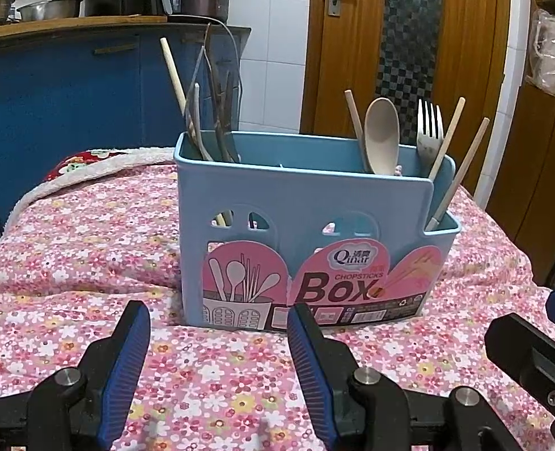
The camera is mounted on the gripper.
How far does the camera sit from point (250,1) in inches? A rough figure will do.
51 inches.
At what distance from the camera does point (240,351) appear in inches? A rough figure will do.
8 inches.
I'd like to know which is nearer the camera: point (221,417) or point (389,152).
Point (221,417).
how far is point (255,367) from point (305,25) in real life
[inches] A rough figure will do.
57 inches.
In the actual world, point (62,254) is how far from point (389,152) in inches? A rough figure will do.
11 inches.
